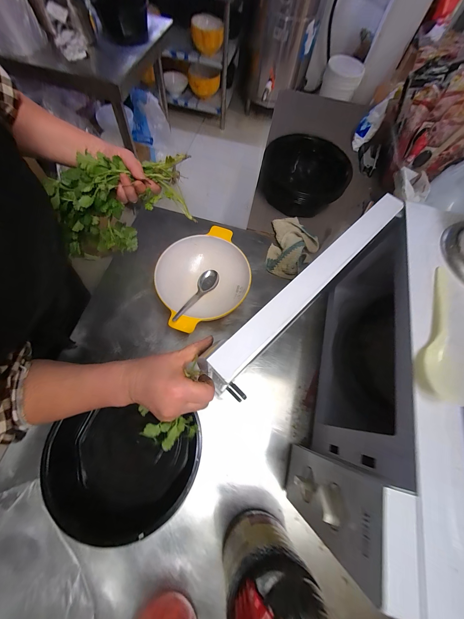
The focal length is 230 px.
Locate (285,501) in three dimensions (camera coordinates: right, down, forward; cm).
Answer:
(8.9, 32.3, 39.6)

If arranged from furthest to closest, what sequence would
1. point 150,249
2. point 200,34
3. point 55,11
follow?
point 200,34 → point 55,11 → point 150,249

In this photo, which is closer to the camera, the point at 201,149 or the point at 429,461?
the point at 429,461

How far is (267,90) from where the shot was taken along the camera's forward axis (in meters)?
1.843

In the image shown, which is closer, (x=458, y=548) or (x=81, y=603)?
(x=458, y=548)

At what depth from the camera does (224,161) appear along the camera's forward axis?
1.721m

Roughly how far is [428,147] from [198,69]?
1.913m

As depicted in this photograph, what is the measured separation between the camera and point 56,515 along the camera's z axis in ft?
1.042

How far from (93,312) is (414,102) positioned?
0.908 m

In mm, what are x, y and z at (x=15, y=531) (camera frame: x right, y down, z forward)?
(-307, 314, 328)

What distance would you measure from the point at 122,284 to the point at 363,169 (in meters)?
0.786

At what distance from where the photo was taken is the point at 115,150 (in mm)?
382

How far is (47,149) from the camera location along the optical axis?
0.370m

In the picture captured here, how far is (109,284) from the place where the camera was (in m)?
0.529

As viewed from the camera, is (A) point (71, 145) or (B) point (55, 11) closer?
(A) point (71, 145)

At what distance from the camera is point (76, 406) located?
0.279 meters

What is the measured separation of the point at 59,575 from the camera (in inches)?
12.72

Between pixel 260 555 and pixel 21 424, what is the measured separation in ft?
1.051

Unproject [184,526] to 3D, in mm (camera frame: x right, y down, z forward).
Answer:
(-77, 348, 375)

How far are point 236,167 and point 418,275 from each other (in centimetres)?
177.1

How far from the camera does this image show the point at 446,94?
0.509 metres

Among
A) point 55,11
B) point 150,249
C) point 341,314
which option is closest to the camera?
point 341,314

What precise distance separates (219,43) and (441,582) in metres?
2.433
